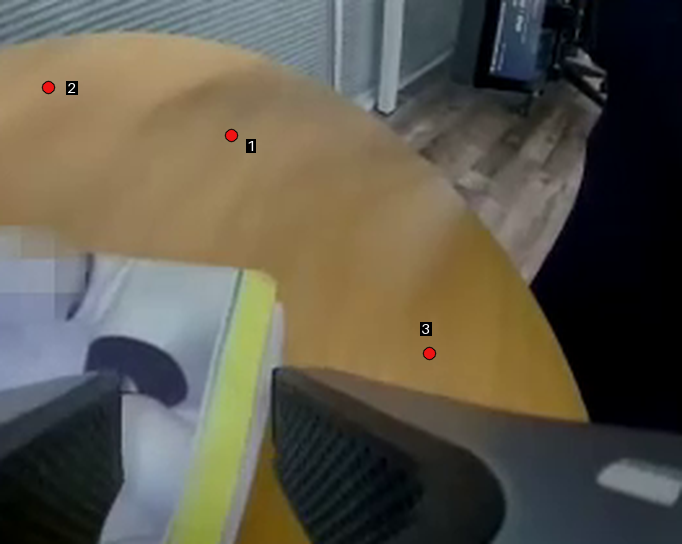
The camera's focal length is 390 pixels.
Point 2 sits 25.9 cm from the camera.
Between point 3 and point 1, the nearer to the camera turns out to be point 3.
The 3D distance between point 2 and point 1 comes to 21.3 cm.
